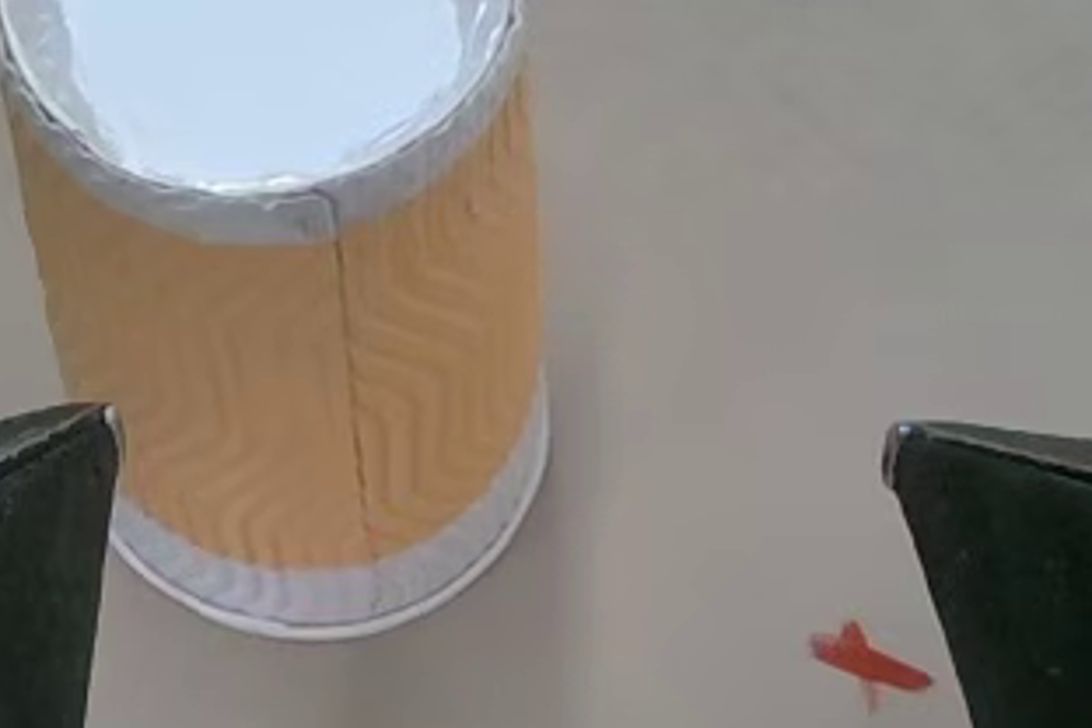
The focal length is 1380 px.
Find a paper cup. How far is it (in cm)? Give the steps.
Pixel: (288, 271)
Edge pixels: (35, 244), (535, 209)
Apparent size = √((535 - 35)² + (244 - 209)²) = 501 px
Physical size ≈ 5.6 cm
Depth = focal length × physical size / apparent size = 1380 × 5.6 / 501 = 15.4 cm
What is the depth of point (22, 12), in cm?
14.3
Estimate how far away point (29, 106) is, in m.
0.137
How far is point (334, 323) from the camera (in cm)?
14.7
